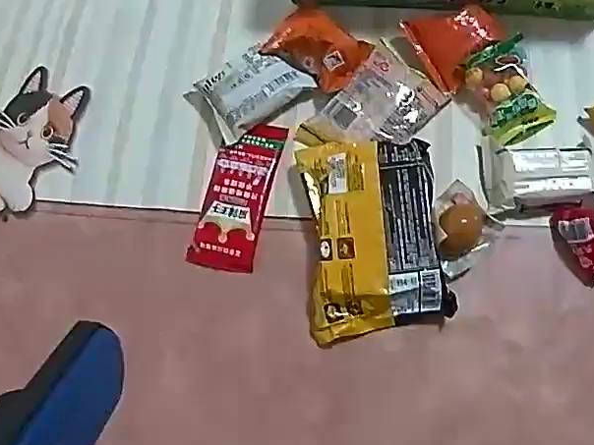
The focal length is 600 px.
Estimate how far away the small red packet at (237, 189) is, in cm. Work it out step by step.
Physical size ≈ 12.4 cm
Edges: (217, 269), (254, 126)
Apparent size = √((254 - 217)² + (269 - 126)²) = 148 px
Depth = focal length · physical size / apparent size = 600 · 12.4 / 148 = 50.3 cm
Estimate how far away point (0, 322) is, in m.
0.447
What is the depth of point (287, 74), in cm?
51.1
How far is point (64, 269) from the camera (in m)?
0.467
